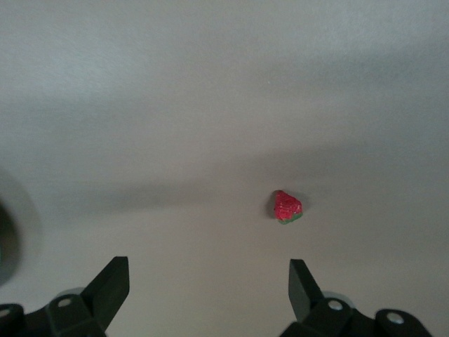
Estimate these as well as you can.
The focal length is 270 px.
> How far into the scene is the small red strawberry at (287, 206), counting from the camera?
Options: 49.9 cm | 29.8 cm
29.8 cm
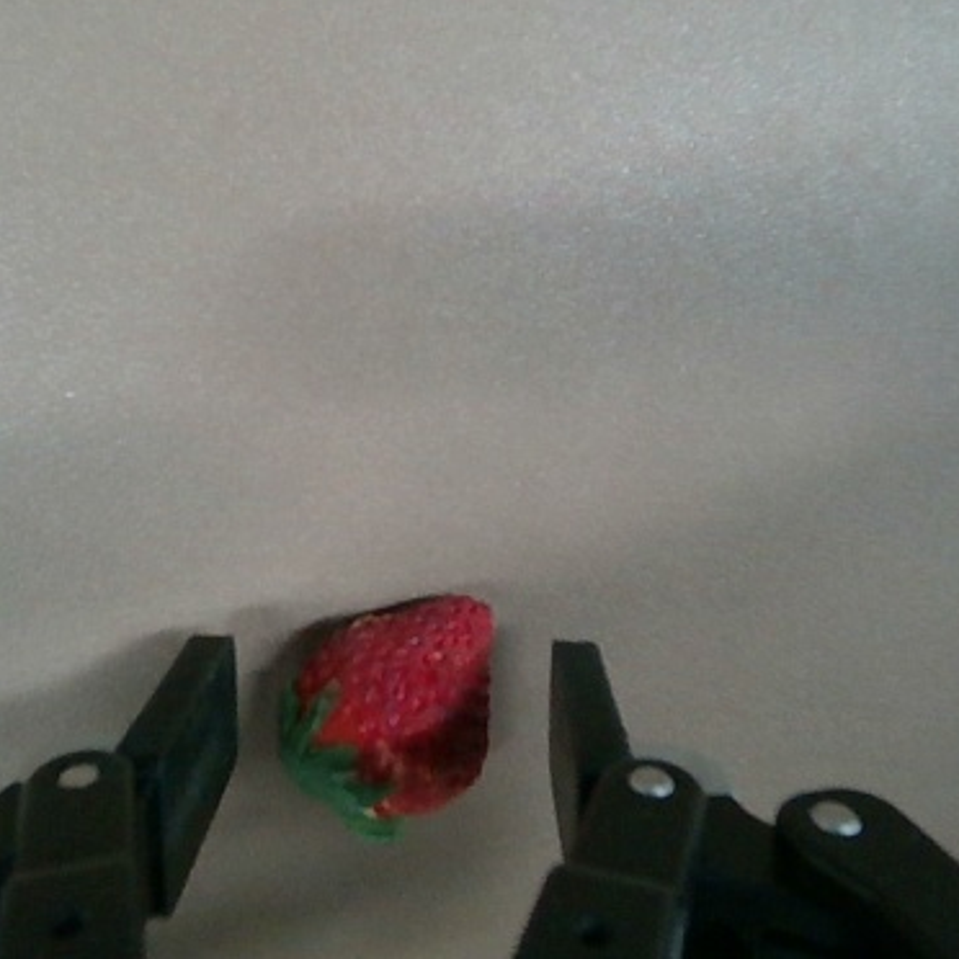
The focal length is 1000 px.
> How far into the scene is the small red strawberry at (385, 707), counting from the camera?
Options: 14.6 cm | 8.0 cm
14.6 cm
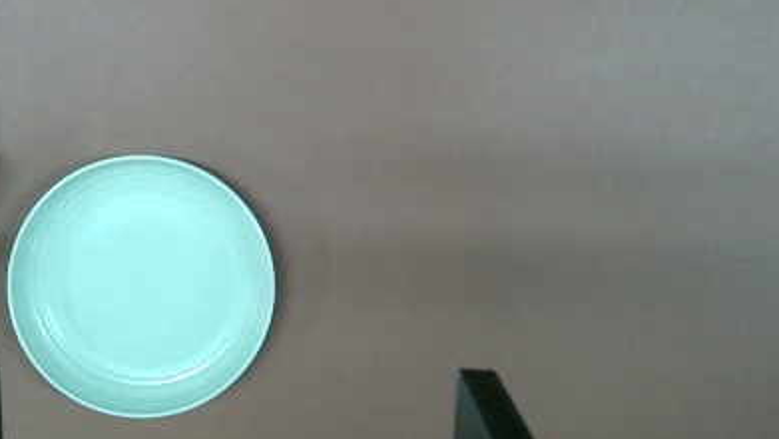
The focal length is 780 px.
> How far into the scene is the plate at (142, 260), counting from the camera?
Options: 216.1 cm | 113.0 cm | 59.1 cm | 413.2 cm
59.1 cm
